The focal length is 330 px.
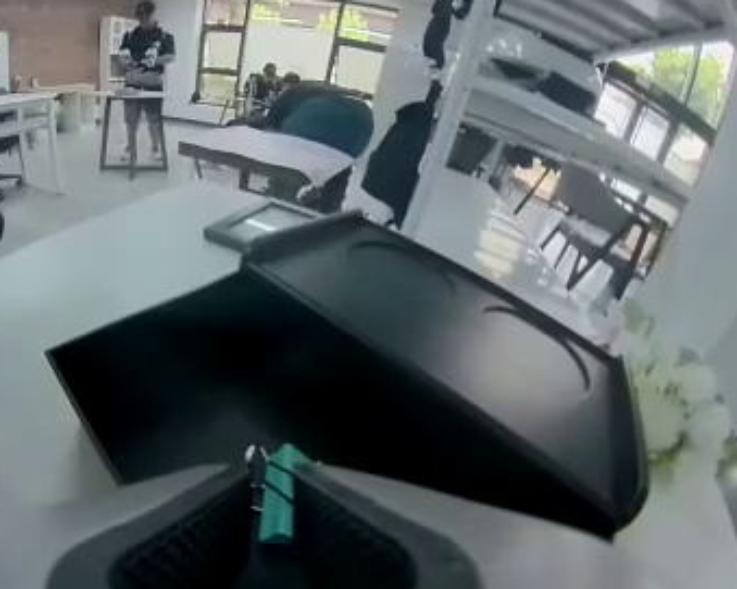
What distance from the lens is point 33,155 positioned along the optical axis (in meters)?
2.178

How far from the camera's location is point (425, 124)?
554 millimetres

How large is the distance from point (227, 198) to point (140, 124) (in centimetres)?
359.7

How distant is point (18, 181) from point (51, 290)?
3.206m

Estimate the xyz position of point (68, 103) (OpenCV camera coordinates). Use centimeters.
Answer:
(-397.5, -283.8, 294.9)

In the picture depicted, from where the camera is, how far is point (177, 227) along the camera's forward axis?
334 mm

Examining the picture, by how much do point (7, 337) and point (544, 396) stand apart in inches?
13.90

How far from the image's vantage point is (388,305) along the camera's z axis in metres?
0.199

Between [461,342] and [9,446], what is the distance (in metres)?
0.264

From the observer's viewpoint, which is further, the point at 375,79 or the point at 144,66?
the point at 375,79

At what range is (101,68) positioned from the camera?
343.9 cm

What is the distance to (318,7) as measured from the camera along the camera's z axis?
13.455ft

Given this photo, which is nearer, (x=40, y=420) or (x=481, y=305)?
(x=40, y=420)

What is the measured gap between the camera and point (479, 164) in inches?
99.25

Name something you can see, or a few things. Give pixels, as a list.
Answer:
- small green binder clip (272, 492)

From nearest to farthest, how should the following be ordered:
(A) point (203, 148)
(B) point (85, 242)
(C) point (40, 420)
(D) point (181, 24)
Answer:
1. (C) point (40, 420)
2. (B) point (85, 242)
3. (A) point (203, 148)
4. (D) point (181, 24)

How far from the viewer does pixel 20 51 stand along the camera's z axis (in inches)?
80.74

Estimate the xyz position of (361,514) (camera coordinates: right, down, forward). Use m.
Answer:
(0.001, 0.053, 0.072)
